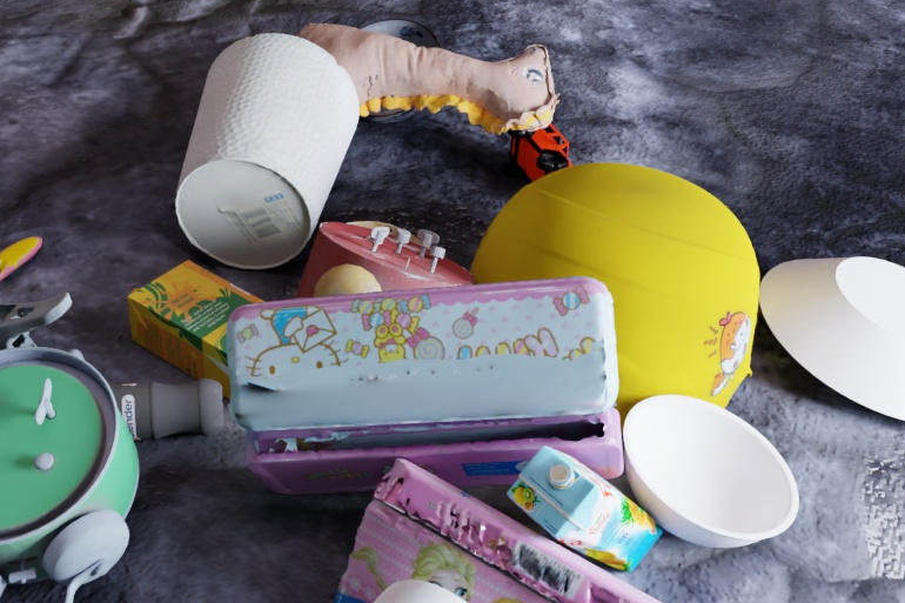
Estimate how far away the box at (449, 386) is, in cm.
59.7
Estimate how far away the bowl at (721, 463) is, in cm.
65.1
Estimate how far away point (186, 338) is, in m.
0.725
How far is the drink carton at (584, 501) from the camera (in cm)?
58.4
